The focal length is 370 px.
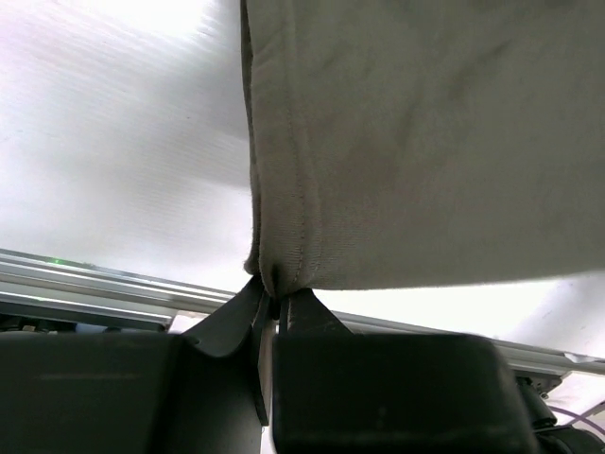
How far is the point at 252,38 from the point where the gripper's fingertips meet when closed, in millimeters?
113

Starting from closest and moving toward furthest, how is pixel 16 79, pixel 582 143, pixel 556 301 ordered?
pixel 16 79 → pixel 582 143 → pixel 556 301

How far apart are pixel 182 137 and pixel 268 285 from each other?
14.4cm

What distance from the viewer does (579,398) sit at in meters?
0.66

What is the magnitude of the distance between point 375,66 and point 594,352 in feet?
1.99

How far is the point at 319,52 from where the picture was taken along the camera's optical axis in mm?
187

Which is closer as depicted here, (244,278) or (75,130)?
(75,130)

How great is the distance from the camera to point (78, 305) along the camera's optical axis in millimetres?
288

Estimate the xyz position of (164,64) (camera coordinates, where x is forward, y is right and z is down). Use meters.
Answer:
(0.198, -0.071, -0.089)

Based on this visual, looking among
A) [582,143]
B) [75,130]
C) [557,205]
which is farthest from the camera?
[557,205]

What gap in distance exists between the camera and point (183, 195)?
0.25 meters

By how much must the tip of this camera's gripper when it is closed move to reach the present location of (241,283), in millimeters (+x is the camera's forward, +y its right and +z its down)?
(163, -40, 27)

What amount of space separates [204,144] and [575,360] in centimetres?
63.8

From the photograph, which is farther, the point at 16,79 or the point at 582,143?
the point at 582,143

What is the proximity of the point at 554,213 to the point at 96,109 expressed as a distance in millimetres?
342

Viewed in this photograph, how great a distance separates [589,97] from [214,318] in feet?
0.95

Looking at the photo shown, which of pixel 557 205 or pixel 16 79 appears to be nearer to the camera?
pixel 16 79

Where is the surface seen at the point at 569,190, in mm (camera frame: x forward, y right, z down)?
(289, 216, -32)

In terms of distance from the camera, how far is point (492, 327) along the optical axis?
44.6 cm

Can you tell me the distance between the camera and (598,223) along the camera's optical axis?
323 mm

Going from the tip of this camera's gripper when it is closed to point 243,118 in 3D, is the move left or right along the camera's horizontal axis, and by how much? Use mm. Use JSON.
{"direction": "left", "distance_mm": 26}

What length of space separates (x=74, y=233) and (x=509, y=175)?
308 millimetres

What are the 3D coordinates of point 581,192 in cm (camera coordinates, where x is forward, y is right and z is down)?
(29.3, 22.9, -3.0)

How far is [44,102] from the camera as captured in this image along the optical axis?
197mm

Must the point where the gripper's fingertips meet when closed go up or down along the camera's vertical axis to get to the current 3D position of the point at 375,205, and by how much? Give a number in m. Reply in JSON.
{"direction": "up", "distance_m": 0.032}

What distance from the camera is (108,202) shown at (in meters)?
0.24

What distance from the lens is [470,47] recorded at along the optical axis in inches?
8.38
